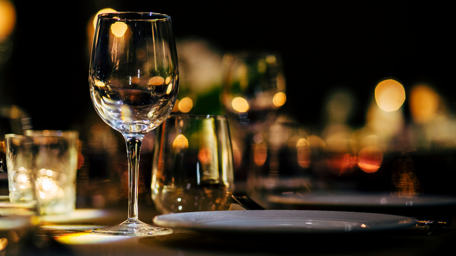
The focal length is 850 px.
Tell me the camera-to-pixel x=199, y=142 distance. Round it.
About 94 centimetres
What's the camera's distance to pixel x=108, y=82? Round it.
About 83 centimetres
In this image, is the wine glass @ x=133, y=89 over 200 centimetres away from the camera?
No
